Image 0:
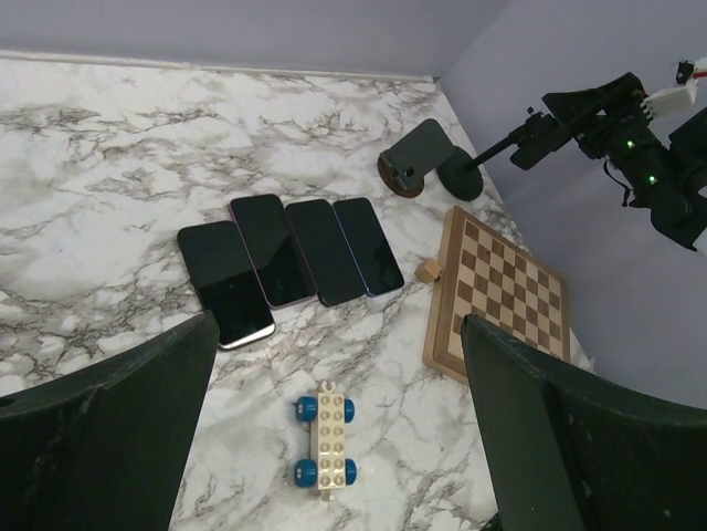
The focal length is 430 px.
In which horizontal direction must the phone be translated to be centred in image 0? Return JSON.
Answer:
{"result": "right"}
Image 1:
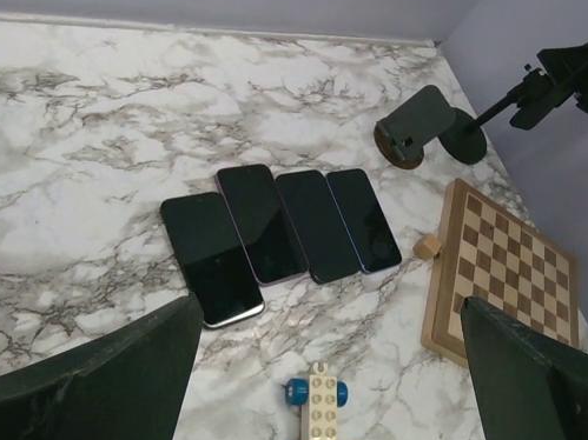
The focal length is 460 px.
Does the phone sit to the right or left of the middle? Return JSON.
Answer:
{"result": "left"}
